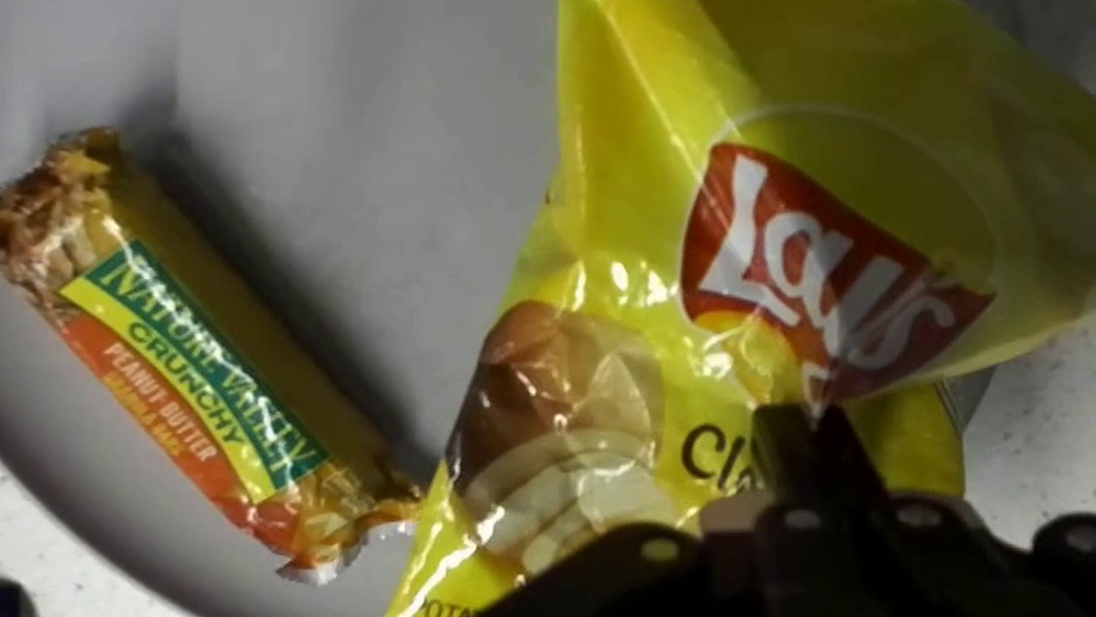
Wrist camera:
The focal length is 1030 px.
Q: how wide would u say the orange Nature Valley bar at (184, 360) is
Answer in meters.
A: Approx. 0.041 m
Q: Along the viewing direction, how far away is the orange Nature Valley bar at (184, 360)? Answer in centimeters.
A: Approx. 23.6 cm
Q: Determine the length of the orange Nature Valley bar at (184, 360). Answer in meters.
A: Approx. 0.117 m
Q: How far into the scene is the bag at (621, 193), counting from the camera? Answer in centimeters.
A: Approx. 16.1 cm
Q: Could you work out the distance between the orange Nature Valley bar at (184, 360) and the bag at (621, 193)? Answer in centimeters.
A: Approx. 12.8 cm
